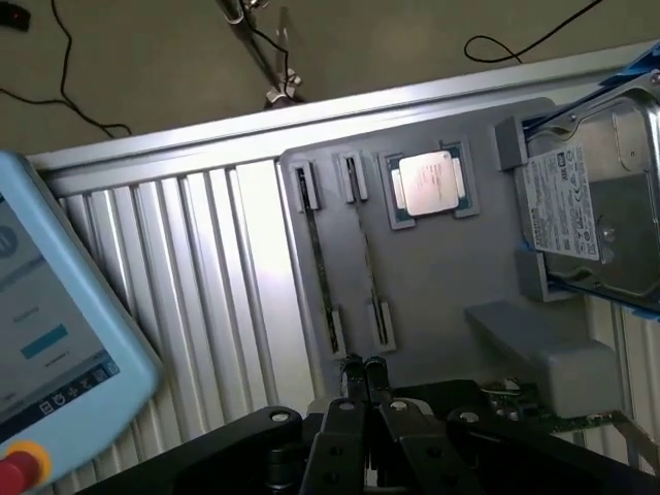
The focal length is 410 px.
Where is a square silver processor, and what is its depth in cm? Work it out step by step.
Location: (427, 175)
Edge pixels: (395, 189), (456, 178)
Size in the image = sqrt((456 - 395)^2 + (189 - 178)^2) = 62 px
True size: about 4.4 cm
Distance = focal length * true size / size in the image = 410 * 4.4 / 62 = 29.1 cm
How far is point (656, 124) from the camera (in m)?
0.155
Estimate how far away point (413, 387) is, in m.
0.285
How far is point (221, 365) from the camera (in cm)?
33.2
